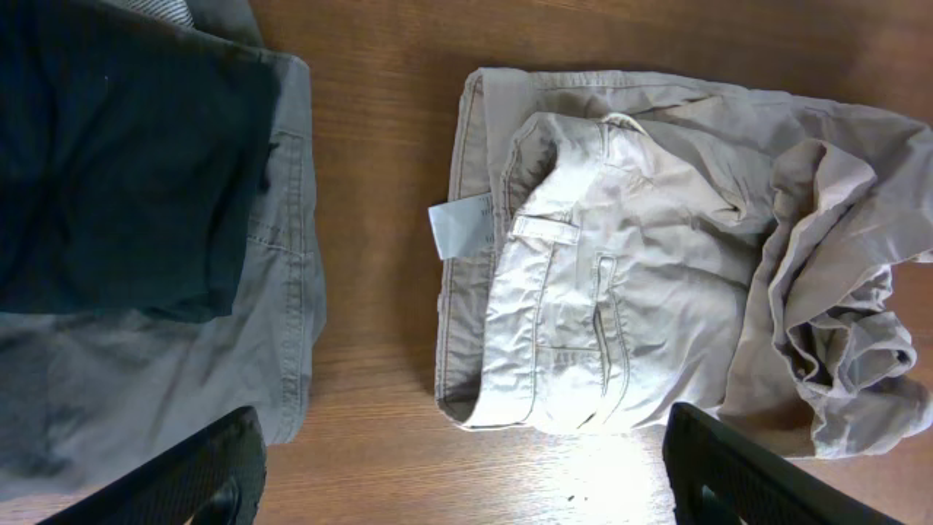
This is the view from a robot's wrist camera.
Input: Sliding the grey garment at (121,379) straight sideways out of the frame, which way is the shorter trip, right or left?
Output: left
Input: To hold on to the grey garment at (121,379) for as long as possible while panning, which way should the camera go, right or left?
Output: left
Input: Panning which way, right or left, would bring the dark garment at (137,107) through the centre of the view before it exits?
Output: left
